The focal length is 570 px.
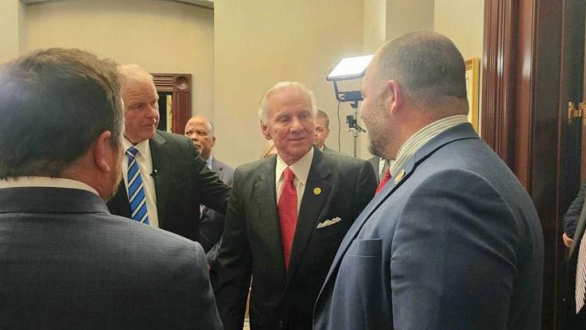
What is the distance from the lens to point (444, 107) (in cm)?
125

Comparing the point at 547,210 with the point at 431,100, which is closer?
the point at 431,100

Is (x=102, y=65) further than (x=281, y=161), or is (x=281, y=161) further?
(x=281, y=161)

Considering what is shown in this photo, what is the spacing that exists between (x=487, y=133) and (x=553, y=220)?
55 centimetres

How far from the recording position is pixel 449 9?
13.7 feet

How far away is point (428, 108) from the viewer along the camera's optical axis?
1.25 m

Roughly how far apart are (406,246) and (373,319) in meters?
0.19

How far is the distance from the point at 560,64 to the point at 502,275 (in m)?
2.17

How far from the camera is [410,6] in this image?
5501 millimetres

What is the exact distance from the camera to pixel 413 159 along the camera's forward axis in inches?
47.9

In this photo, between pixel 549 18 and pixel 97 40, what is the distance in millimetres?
5128

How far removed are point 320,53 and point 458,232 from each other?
549 cm

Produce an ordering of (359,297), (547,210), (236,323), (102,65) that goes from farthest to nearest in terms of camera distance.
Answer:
(547,210), (236,323), (359,297), (102,65)

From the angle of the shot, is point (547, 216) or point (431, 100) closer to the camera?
point (431, 100)

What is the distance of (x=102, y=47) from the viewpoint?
21.4ft

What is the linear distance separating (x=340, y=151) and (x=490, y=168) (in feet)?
17.2

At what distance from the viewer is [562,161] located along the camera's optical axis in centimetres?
290

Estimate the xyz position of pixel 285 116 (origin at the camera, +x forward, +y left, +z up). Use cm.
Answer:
(216, 3, 18)

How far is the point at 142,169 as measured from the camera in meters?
2.03

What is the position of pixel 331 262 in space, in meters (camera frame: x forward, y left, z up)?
(2.00, -0.13, -0.34)

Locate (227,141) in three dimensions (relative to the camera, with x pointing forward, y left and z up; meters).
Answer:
(6.29, 0.73, 0.26)

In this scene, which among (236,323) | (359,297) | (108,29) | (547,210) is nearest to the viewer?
(359,297)

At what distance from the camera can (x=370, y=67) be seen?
135 centimetres
